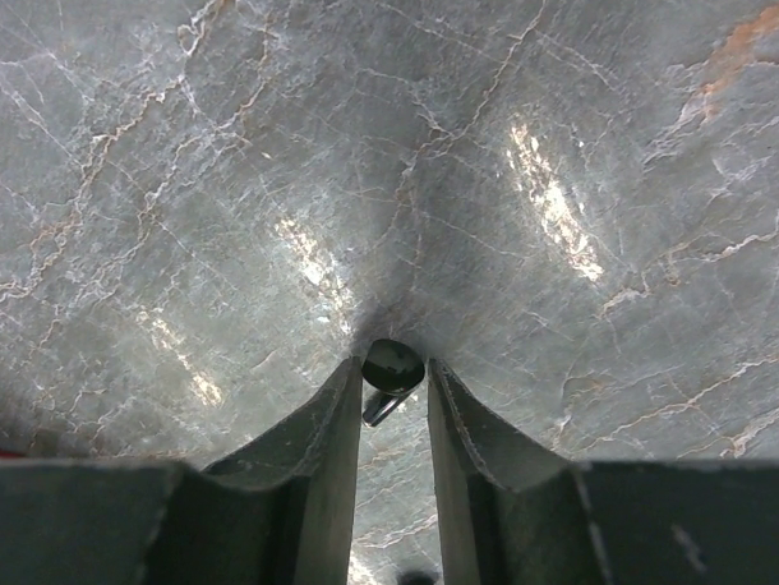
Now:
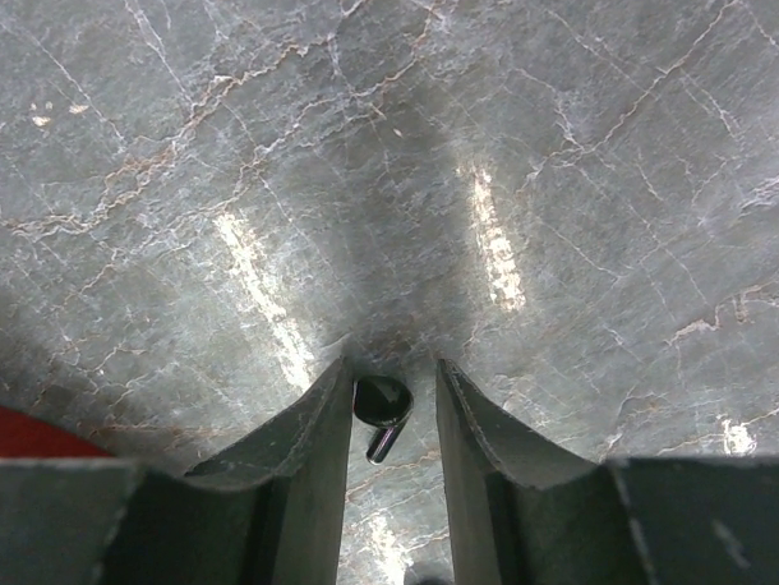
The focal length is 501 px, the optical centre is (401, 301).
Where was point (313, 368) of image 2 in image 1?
[251, 387]
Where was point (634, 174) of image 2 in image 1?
[513, 150]
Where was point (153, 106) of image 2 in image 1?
[50, 174]
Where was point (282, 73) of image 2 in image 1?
[149, 122]
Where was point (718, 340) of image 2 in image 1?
[653, 307]
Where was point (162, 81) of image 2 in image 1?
[51, 150]
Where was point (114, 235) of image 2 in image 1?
[51, 293]
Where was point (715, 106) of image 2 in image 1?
[585, 62]
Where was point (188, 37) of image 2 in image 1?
[61, 107]
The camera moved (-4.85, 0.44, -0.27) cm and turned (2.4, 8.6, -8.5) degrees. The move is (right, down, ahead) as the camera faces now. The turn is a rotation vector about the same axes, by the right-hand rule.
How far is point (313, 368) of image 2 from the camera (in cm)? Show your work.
Match in image 1: (251, 387)
Lens distortion: small
With the camera's turn undone = (251, 387) rotated by (-2.4, -8.6, 8.5) degrees = (149, 384)
Disparity in x = 149 - 313 = -164 px
Pixels from centre = 149 - 401 = -252 px
Depth = (focal length * move right - pixels from centre * move ahead) / disparity = (501 * (-4.85) - (-252) * (-0.27)) / (-164) = (-2429.85 - 68.04) / (-164) = -2497.89 / (-164) = 15.2 cm
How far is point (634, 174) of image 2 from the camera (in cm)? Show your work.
Match in image 1: (513, 150)
Lens distortion: small
With the camera's turn undone = (513, 150) rotated by (-2.4, -8.6, 8.5) degrees = (454, 188)
Disparity in x = 454 - 634 = -180 px
Pixels from centre = 454 - 401 = 53 px
Depth = (focal length * move right - pixels from centre * move ahead) / disparity = (501 * (-4.85) - 53 * (-0.27)) / (-180) = (-2429.85 - (-14.31)) / (-180) = -2415.54 / (-180) = 13.4 cm
